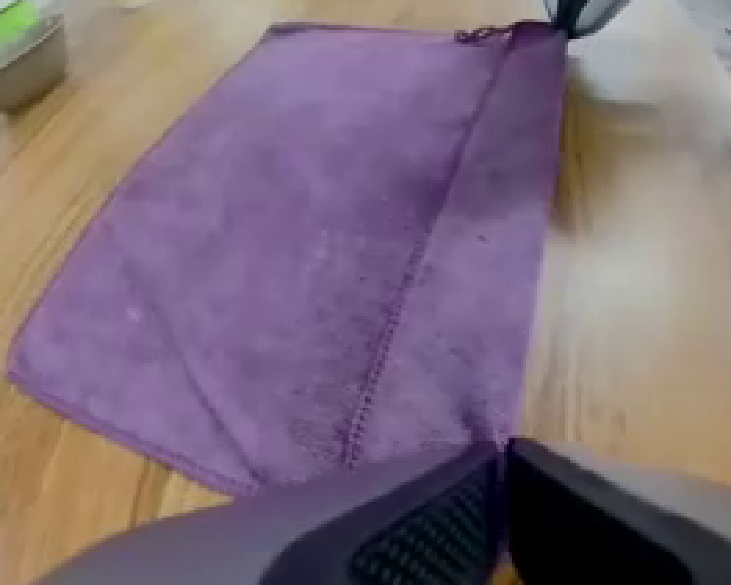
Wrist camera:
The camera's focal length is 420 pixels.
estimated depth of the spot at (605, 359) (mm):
126
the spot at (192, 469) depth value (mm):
139
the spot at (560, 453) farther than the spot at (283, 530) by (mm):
25
